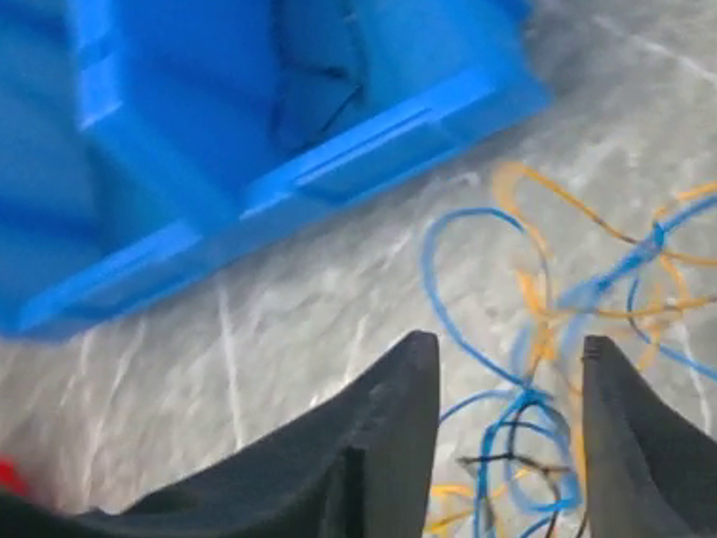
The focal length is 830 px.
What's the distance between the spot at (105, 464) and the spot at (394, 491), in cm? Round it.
42 centimeters

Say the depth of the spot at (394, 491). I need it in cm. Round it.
10 centimeters

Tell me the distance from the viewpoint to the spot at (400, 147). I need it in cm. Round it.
35 centimeters

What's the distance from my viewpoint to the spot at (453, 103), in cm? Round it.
32 centimeters

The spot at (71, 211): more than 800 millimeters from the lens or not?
no

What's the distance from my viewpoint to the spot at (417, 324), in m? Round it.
0.38 meters

